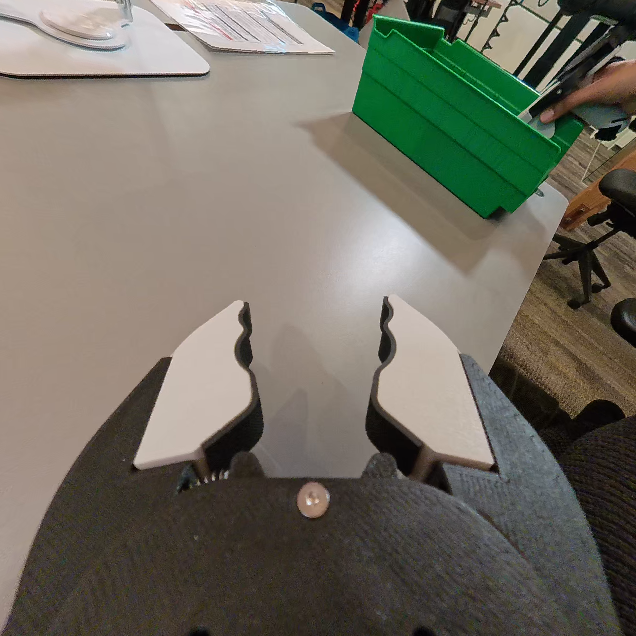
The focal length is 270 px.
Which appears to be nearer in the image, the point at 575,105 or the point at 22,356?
the point at 22,356

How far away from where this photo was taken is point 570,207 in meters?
2.184

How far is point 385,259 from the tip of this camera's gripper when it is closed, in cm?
14.8

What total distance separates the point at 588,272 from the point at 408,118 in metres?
2.046

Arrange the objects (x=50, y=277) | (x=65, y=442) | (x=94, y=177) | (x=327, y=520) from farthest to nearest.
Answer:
(x=94, y=177) > (x=50, y=277) > (x=65, y=442) > (x=327, y=520)

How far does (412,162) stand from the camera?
1.298 ft

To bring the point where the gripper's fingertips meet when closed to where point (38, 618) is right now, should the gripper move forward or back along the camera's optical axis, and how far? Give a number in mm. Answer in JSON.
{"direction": "back", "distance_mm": 104}

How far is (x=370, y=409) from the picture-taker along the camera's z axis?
76 millimetres

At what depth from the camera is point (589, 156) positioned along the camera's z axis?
3793 millimetres

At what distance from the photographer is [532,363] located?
4.366 feet

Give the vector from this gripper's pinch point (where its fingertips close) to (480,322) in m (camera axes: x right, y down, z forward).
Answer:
(0.161, 0.014, 0.119)

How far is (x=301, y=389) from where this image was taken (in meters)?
0.175

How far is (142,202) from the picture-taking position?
210 millimetres

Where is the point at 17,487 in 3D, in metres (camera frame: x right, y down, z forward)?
(-0.129, 0.073, 0.115)

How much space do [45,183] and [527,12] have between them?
6.300 metres

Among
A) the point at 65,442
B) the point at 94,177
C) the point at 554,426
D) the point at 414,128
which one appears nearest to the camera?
the point at 65,442

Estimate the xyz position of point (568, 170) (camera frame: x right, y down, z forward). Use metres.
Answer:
(2.955, -1.740, 3.147)

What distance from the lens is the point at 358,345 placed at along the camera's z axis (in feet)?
0.674

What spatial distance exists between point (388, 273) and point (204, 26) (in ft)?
1.617

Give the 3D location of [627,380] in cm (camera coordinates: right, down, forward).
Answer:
(173.3, 35.0, 149.4)

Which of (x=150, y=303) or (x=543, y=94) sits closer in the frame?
(x=150, y=303)

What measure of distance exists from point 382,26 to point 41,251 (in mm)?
459

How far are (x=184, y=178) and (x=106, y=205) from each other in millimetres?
68

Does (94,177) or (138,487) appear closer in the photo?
(138,487)

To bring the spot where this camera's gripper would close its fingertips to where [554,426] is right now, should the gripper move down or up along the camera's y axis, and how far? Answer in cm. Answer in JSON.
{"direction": "down", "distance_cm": 13.1}

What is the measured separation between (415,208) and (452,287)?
120 millimetres

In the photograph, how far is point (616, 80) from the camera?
342mm
